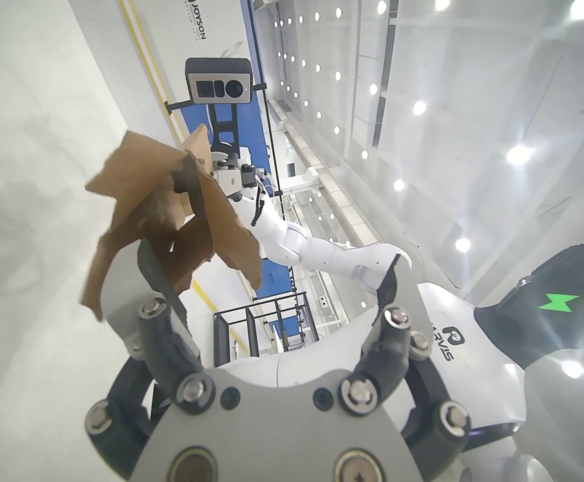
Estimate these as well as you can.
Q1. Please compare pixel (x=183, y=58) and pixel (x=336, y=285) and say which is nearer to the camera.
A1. pixel (x=183, y=58)

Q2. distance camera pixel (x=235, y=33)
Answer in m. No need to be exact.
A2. 2.1

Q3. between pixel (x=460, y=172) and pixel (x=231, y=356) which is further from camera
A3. pixel (x=460, y=172)

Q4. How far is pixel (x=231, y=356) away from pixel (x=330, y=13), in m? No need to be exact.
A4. 7.4

